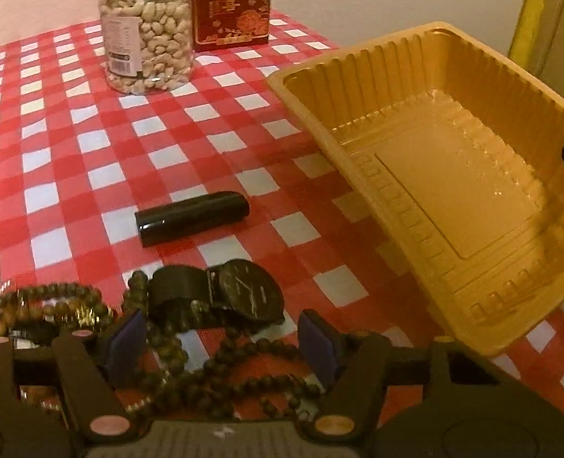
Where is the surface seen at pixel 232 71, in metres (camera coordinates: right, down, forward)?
(-0.054, -0.183, 0.417)

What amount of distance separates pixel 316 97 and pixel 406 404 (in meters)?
0.249

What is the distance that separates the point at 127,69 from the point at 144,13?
0.064m

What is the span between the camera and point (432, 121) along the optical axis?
33.8cm

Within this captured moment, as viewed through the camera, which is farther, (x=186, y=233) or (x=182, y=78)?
(x=182, y=78)

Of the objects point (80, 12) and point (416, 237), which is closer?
point (416, 237)

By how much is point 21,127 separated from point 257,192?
0.251 meters

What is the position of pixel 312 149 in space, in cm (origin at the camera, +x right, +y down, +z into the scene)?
(2.7, -6.9, 33.1)

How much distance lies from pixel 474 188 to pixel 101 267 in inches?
11.39

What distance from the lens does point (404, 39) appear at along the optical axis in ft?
1.050

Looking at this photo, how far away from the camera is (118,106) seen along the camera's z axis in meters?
0.346

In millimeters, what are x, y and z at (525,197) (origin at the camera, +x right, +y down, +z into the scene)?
(208, -25, 277)

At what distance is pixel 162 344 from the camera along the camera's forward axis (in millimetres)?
185

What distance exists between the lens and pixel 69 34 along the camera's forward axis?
478 mm

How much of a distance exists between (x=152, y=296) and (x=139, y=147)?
0.549 ft

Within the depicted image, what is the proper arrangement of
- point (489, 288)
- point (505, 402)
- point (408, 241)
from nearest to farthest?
point (505, 402) → point (408, 241) → point (489, 288)

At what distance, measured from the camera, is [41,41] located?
458 mm

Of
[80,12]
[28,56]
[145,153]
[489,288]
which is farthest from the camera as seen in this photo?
[80,12]

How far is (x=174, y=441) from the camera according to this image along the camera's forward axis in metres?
0.055

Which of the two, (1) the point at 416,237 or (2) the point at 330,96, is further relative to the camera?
(2) the point at 330,96

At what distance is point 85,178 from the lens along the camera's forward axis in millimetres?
273

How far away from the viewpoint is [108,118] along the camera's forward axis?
0.330 meters

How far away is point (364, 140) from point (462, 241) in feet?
0.413
